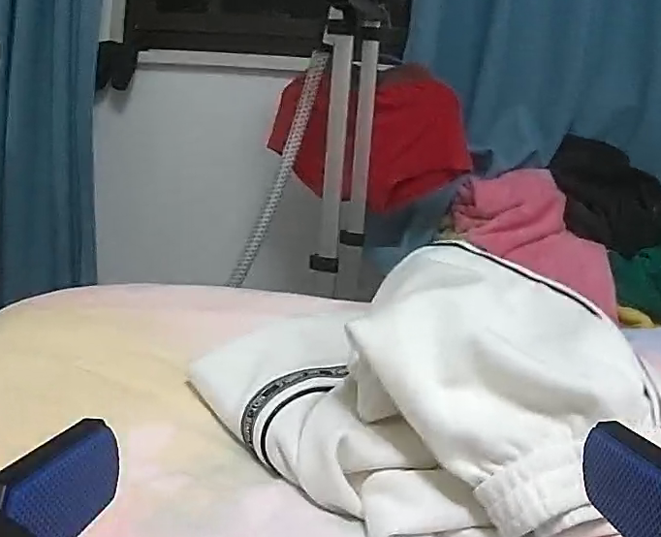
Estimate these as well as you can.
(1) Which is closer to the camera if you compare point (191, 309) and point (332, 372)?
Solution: point (332, 372)
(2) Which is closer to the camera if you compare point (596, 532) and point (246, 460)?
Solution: point (596, 532)
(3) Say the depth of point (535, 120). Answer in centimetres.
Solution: ~170.5 centimeters
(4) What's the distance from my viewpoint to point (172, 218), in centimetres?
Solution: ~195.9 centimeters
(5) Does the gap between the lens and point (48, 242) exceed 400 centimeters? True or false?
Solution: false
